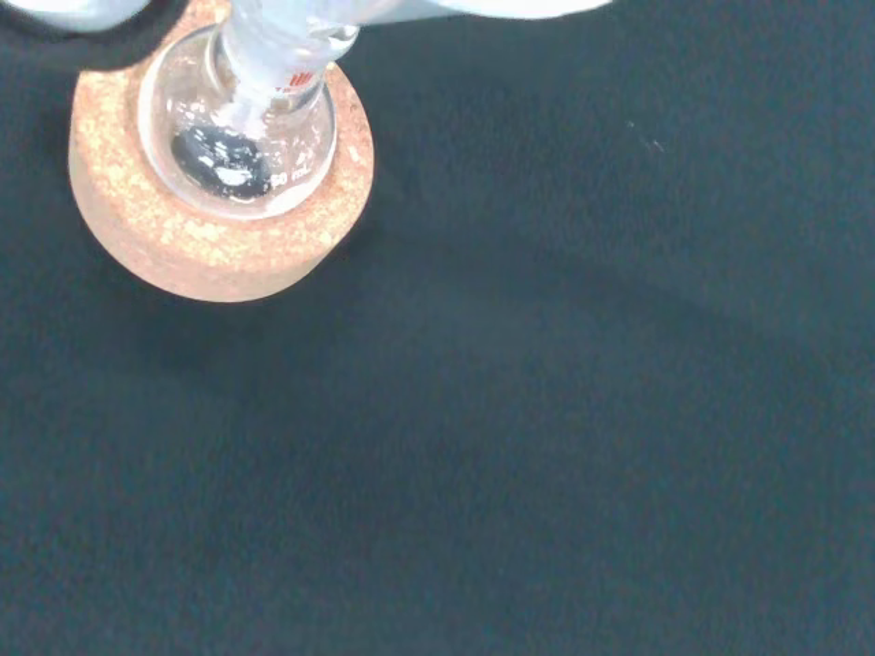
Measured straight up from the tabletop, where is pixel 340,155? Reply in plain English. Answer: Relative to the tabletop, the height of pixel 340,155 is 0.031 metres.
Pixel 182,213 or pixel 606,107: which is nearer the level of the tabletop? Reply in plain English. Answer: The one that's lower is pixel 606,107.
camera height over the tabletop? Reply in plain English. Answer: The lens's height over the tabletop is 0.234 metres.
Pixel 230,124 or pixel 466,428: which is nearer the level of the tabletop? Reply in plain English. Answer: The one that's lower is pixel 466,428.
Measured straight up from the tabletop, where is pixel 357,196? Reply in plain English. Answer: Relative to the tabletop, the height of pixel 357,196 is 0.030 metres.
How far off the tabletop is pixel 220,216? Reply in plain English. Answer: Pixel 220,216 is 0.032 metres above the tabletop.
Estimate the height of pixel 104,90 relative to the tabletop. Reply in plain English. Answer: Relative to the tabletop, the height of pixel 104,90 is 0.032 metres.
